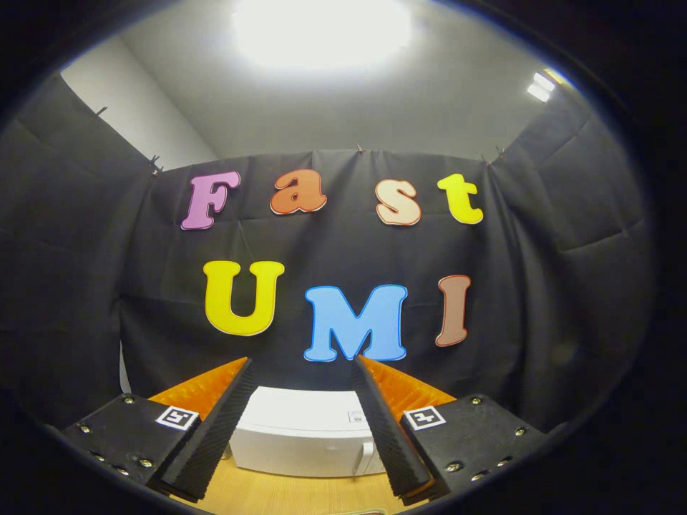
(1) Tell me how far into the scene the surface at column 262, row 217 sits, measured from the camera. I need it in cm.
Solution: 83.5cm
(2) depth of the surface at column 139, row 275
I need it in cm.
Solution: 70.2cm
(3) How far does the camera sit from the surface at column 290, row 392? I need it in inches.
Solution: 23.0in
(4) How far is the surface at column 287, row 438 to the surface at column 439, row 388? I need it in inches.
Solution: 23.6in
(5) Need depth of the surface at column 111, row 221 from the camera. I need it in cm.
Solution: 60.6cm
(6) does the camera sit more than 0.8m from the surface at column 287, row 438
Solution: No
